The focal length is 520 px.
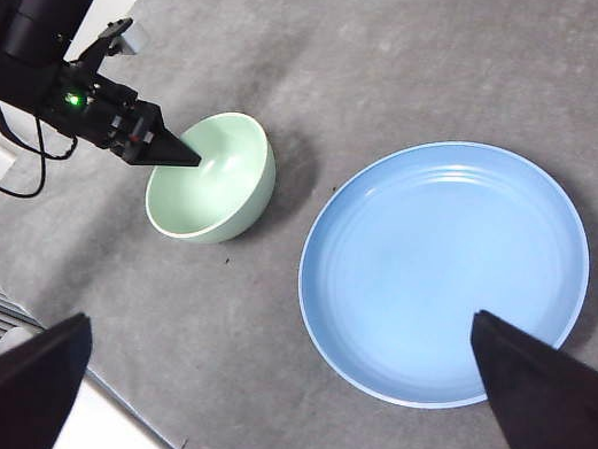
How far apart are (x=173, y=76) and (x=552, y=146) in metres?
0.48

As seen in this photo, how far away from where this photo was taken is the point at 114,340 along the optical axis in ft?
1.65

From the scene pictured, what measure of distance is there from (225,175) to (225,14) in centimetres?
28.8

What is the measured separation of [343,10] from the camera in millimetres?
578

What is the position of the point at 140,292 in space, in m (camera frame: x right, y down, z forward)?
(-0.159, 0.068, 0.518)

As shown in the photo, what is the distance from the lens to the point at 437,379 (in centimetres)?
34.3

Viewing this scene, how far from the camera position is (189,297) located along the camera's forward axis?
1.588 ft

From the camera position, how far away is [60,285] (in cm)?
58.2

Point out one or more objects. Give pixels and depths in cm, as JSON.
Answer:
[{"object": "bowl", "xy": [214, 182], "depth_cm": 53.0}, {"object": "plate", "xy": [444, 270], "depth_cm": 38.0}]

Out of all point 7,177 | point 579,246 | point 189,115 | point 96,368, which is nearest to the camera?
point 579,246

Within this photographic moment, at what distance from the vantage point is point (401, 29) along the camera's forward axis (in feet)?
1.71

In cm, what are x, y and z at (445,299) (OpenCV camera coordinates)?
(10.3, 5.2, 37.0)

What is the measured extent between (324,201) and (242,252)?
0.09 m

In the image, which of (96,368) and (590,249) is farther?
(96,368)

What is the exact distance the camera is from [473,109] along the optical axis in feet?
1.43

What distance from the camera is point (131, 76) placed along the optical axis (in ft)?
2.40

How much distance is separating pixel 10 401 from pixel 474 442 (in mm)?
301

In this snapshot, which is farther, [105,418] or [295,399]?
[105,418]
